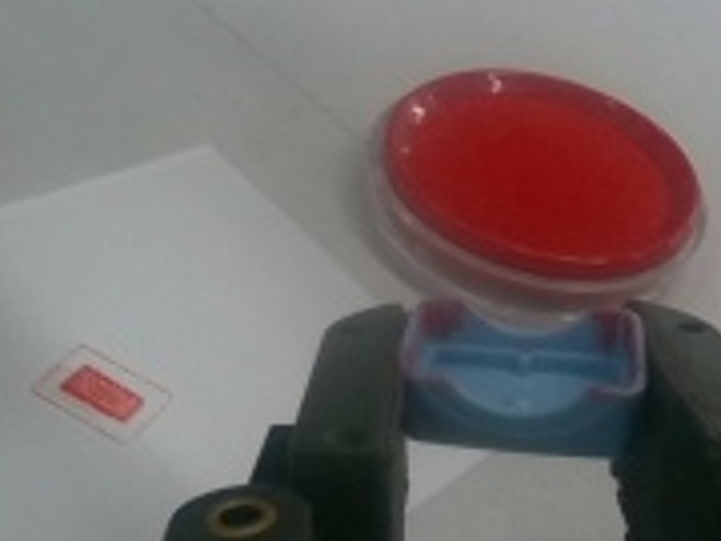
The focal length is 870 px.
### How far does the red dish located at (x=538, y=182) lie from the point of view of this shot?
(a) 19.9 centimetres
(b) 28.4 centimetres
a

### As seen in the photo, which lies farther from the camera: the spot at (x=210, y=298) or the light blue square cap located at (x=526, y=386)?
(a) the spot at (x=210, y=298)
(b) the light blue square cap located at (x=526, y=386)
a

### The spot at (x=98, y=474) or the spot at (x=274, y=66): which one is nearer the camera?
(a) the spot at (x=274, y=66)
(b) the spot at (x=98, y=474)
b

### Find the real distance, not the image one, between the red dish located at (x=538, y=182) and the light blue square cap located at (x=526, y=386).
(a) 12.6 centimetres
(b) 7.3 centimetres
a

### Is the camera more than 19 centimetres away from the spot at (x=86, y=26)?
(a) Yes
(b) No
a

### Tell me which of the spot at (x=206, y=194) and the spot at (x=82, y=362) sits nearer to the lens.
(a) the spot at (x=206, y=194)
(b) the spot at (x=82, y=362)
b

